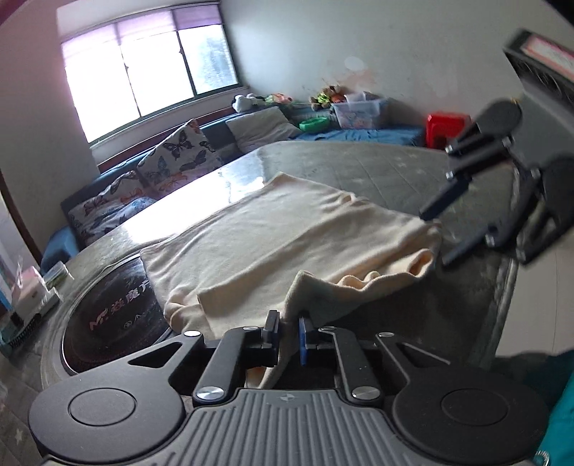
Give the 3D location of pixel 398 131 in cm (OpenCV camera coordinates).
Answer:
(81.8, -90.2, 171.3)

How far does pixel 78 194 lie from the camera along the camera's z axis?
58.00 inches

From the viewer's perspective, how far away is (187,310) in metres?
0.210

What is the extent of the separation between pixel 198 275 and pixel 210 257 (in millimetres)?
31

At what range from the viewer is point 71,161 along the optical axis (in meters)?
1.439

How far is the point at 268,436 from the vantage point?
0.149 feet

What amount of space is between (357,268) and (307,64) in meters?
2.719

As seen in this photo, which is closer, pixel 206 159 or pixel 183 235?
pixel 183 235

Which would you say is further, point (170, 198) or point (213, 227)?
point (170, 198)

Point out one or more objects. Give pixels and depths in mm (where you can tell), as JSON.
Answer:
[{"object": "black round hotplate", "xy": [108, 315], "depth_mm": 278}, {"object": "round grey table", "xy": [377, 168], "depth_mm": 428}, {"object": "cream garment", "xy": [287, 233]}]

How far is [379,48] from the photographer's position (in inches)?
63.36

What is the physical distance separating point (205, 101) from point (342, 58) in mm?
1606

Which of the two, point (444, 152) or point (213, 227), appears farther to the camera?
point (444, 152)

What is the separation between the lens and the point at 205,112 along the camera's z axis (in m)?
2.626

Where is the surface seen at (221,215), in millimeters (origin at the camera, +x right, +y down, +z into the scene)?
(-104, -58, 406)

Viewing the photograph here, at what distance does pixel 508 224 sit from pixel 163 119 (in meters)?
2.992

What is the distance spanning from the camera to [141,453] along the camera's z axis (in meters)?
0.036

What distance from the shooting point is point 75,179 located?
1.503 metres
